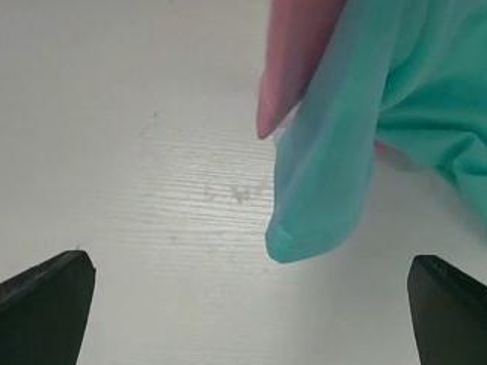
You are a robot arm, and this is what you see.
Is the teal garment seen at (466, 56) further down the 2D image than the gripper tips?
No.
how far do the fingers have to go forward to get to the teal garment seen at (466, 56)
28.4cm.
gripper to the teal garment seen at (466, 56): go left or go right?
Right.
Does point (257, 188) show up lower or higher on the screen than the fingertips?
Higher.
